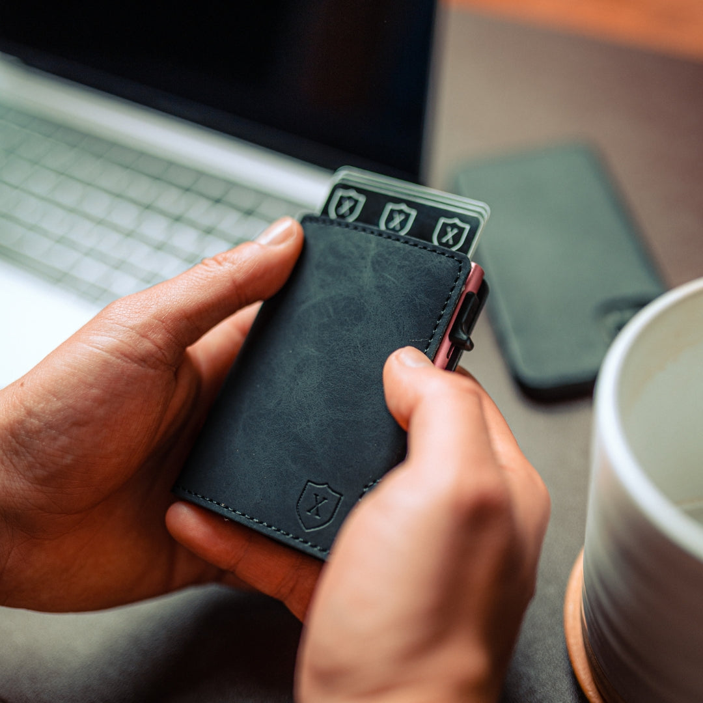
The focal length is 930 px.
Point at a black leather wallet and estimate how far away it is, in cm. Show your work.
Location: (323, 385)
Edge pixels: (244, 522), (401, 238)
Span in the image = √((401 − 244)² + (522 − 238)²) = 325 px
Real span ≈ 10.9 cm
Depth = focal length × real span / span in the image = 930 × 10.9 / 325 = 31.2 cm
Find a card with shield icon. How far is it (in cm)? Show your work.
Location: (405, 209)
Edge pixels: (330, 190), (480, 228)
Span in the image = √((480 − 330)² + (228 − 190)²) = 155 px
Real span ≈ 5.6 cm
Depth = focal length × real span / span in the image = 930 × 5.6 / 155 = 33.6 cm
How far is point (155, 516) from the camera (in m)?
0.362
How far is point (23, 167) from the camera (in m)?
0.445
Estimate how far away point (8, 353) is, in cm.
38.9
